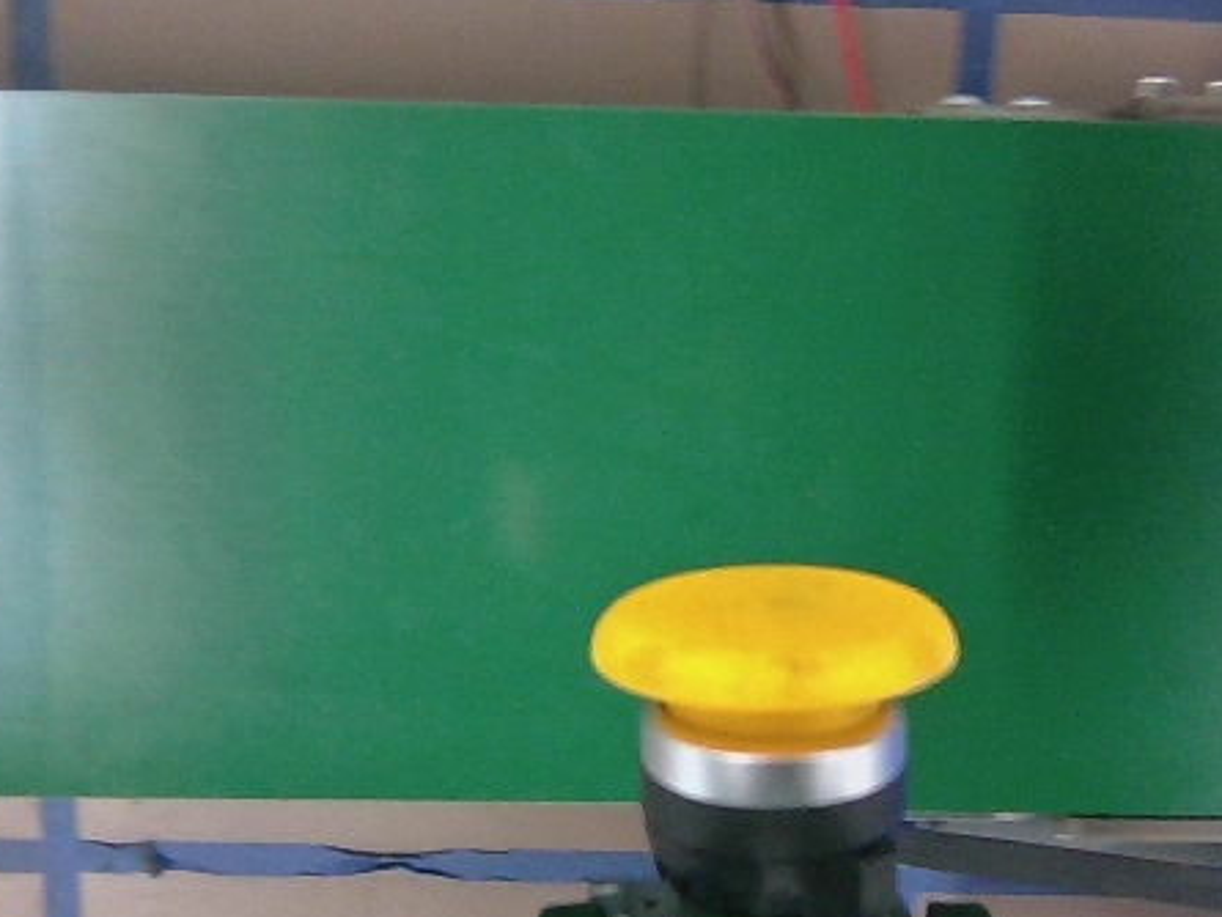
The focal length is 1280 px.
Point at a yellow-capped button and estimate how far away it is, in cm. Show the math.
Location: (781, 657)
Endpoints: (591, 658), (957, 658)
Size in the image = 957 − 591 = 366 px
True size ≈ 4.5 cm
Distance from the camera = focal length × true size ÷ size in the image = 1280 × 4.5 ÷ 366 = 15.7 cm
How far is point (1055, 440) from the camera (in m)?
0.27
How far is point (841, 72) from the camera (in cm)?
32.5
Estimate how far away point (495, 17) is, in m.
0.32
